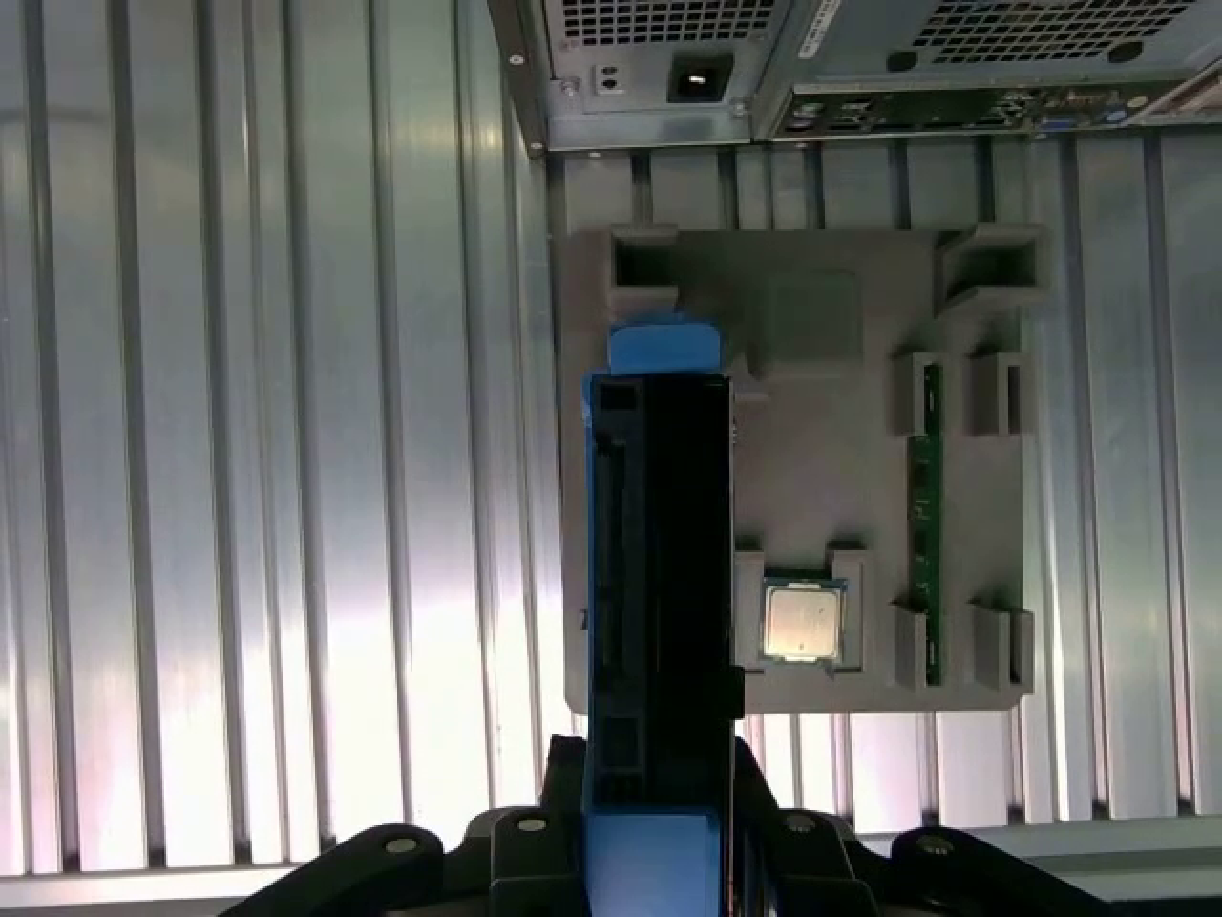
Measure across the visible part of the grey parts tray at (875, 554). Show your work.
Physical span ≈ 21.6 cm
Opposite edges: (800, 231), (803, 710)
Span in pixels = √((803 − 800)² + (710 − 231)²) = 479 px
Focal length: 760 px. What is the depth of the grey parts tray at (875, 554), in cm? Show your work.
Distance from the camera = focal length × physical span ÷ span in pixels = 760 × 21.6 ÷ 479 = 34.3 cm
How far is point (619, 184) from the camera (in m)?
0.345
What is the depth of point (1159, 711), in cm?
34.9
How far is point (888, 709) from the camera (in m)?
0.337
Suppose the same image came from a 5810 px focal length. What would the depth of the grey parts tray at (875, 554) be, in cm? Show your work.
Distance from the camera = focal length × physical span ÷ span in pixels = 5810 × 21.6 ÷ 479 = 262.0 cm
